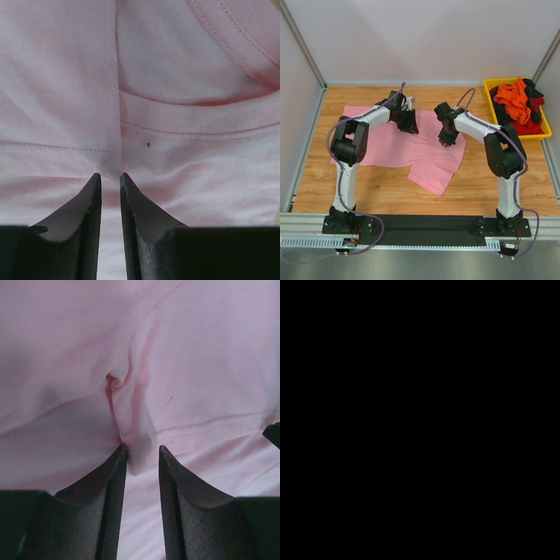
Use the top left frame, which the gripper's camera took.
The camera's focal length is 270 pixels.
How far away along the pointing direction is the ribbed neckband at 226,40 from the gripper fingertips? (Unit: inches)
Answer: 0.9 inches
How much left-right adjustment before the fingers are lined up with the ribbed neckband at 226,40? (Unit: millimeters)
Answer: right: 48 millimeters
